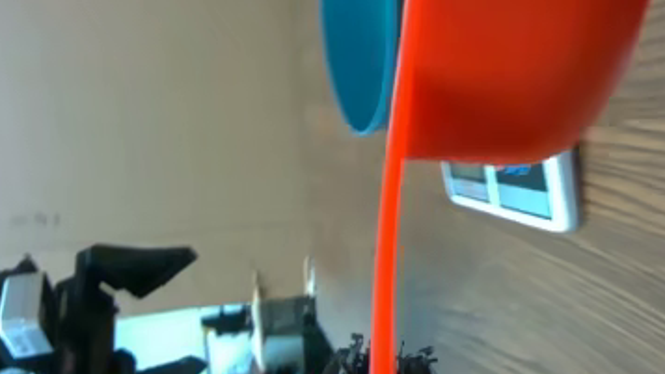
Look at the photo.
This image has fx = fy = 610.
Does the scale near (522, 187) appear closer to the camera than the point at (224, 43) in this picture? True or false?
True.
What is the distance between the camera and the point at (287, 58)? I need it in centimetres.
Somewhere near 110.6 centimetres.
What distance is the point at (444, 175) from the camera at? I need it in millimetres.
Roughly 519 millimetres.
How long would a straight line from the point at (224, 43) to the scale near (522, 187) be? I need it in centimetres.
Somewhere around 81.6 centimetres.
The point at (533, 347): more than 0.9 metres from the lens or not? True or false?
False.
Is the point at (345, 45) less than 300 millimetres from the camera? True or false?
False.
